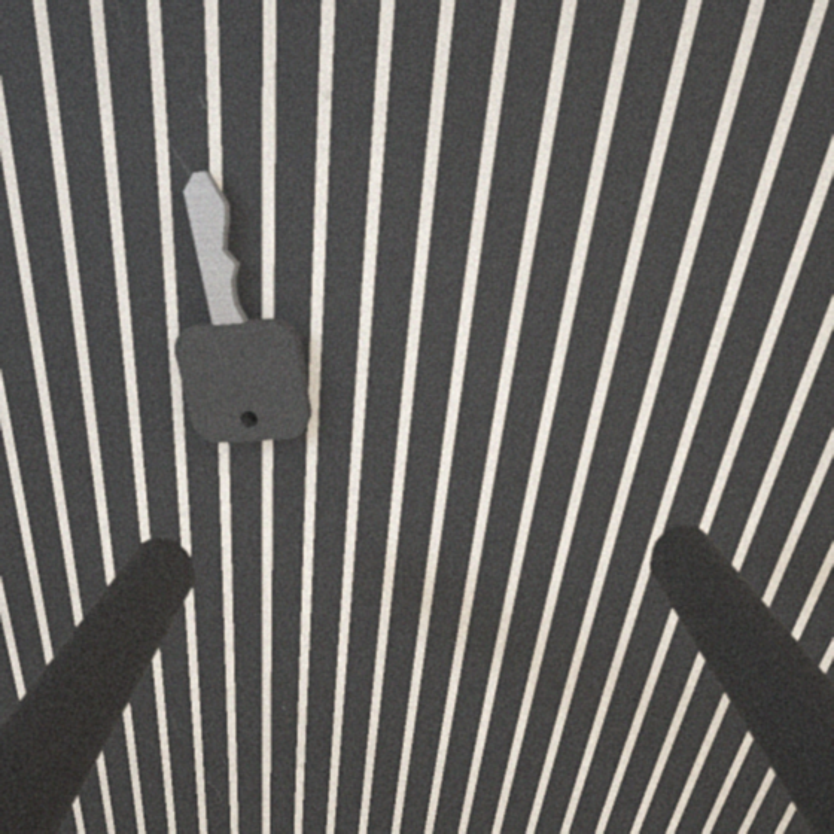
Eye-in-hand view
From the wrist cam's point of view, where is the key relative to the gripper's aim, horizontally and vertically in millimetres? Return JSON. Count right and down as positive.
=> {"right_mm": -38, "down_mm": -32}
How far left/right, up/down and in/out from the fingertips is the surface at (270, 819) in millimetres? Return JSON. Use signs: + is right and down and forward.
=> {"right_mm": -47, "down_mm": 123, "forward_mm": 29}
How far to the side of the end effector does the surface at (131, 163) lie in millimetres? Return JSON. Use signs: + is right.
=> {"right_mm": -56}
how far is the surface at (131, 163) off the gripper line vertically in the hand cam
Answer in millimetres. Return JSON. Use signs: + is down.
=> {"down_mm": -67}
